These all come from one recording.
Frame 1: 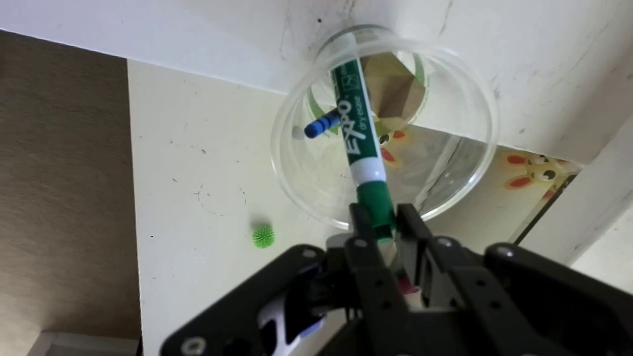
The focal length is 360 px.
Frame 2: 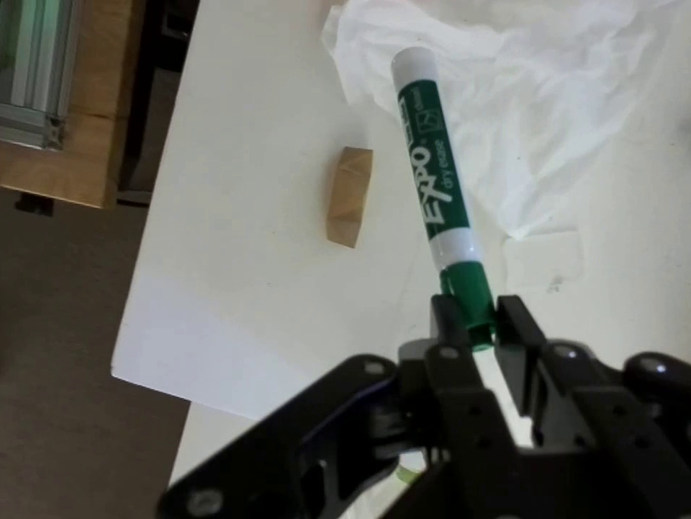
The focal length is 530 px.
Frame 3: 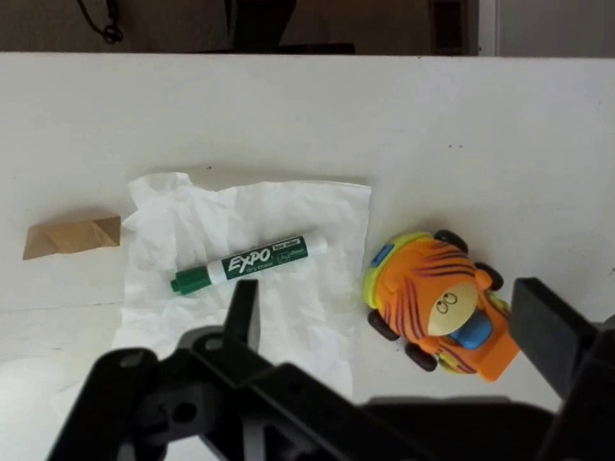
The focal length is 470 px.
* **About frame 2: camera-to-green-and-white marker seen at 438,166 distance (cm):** 19
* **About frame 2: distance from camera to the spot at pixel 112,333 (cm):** 156
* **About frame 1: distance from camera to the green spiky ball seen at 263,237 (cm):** 62
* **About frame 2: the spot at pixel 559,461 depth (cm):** 9
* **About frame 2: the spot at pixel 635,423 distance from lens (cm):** 9
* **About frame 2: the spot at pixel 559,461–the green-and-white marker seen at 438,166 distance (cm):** 12
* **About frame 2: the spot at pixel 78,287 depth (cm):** 154
